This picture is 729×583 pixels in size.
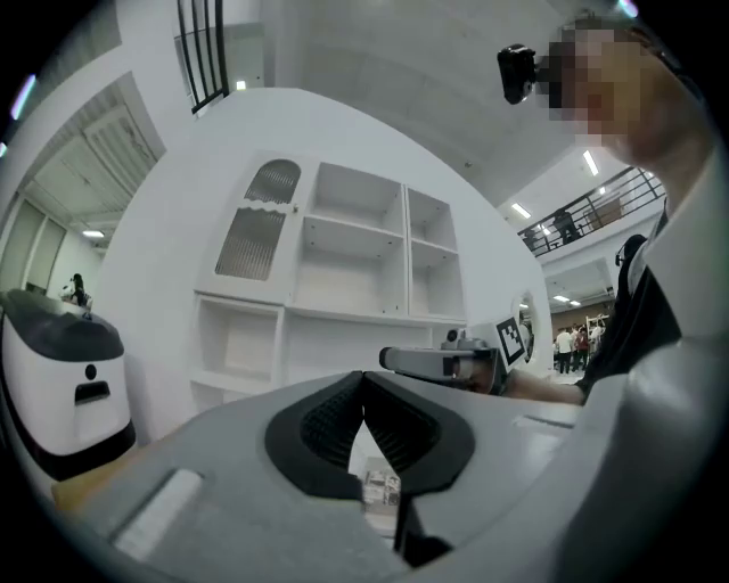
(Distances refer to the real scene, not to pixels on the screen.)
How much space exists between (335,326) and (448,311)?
52.9cm

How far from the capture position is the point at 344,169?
0.70 metres

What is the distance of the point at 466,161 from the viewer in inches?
151.18

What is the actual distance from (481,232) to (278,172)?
1524 mm

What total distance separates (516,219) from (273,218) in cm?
724.1

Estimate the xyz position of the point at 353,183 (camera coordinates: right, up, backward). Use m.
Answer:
(-0.047, 0.520, -0.781)

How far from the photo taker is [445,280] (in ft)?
2.64

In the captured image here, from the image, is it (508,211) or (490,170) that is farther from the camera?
(508,211)

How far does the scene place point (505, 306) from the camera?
1.14m

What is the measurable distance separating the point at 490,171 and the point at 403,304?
5893 millimetres

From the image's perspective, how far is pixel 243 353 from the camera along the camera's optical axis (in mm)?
621

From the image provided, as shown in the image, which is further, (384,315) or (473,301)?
(473,301)

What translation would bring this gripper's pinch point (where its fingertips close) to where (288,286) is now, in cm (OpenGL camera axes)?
(-24.3, 5.8, -40.8)

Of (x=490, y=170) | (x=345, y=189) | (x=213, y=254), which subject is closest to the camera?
(x=213, y=254)

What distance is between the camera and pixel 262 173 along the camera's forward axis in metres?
0.56

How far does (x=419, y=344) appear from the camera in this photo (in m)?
0.85

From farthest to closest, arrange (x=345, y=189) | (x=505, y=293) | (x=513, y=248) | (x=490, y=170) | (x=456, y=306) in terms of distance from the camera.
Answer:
(x=490, y=170) → (x=513, y=248) → (x=505, y=293) → (x=345, y=189) → (x=456, y=306)

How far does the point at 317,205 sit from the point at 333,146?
2.072 feet

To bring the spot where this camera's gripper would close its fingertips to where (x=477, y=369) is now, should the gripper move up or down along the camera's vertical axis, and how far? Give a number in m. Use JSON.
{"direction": "down", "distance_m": 0.037}

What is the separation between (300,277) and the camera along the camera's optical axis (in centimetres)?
75.6

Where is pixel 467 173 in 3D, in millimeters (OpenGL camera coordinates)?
(3158, 3465, -4166)

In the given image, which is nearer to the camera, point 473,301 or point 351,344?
point 351,344

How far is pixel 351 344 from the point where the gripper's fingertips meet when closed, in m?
0.68

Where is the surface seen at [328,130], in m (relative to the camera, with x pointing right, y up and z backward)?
(-0.283, 1.298, -1.105)

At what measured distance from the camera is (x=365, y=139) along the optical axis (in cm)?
118.5

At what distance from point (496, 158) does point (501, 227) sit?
4214 millimetres

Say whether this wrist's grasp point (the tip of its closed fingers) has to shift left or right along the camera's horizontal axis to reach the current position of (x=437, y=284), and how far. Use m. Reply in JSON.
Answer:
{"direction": "right", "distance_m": 0.383}
